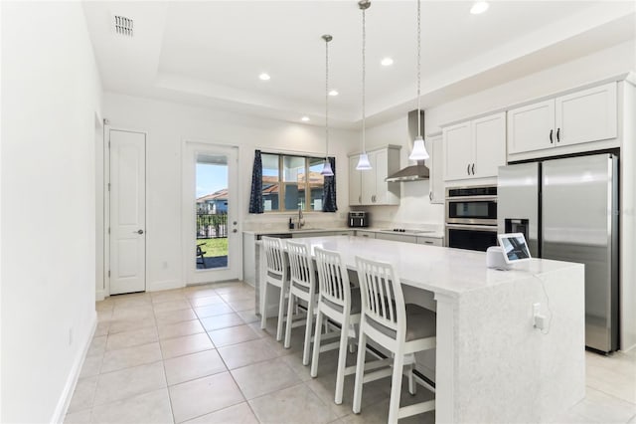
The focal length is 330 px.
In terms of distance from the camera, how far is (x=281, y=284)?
3123 millimetres

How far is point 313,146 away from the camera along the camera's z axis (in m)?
6.30

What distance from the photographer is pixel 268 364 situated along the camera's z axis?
8.55 feet

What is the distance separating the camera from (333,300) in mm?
2342

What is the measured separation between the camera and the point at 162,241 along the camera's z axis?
16.4 feet

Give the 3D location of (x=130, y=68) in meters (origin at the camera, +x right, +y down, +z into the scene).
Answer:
(-2.20, -1.69, 3.82)

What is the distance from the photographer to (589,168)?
2787mm

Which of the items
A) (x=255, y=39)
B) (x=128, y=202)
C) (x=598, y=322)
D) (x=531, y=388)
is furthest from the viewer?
(x=128, y=202)

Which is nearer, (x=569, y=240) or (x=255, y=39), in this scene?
(x=569, y=240)

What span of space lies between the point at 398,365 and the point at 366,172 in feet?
15.8

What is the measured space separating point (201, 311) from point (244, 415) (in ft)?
7.29

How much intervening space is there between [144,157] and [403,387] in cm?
457

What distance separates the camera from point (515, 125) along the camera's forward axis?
3.47m

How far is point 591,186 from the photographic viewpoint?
9.10ft

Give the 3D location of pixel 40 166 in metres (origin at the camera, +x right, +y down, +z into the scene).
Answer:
(-1.43, -0.23, 1.67)

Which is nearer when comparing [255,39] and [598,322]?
[598,322]

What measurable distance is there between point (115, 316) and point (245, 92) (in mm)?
3549

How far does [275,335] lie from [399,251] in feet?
4.83

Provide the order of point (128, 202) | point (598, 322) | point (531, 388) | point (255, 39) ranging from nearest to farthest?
point (531, 388) < point (598, 322) < point (255, 39) < point (128, 202)

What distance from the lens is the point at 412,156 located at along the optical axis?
2830 millimetres

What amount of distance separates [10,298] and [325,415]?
168cm

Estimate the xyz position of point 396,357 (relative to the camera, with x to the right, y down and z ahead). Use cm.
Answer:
(42, 78, 174)

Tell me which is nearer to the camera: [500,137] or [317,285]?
[317,285]
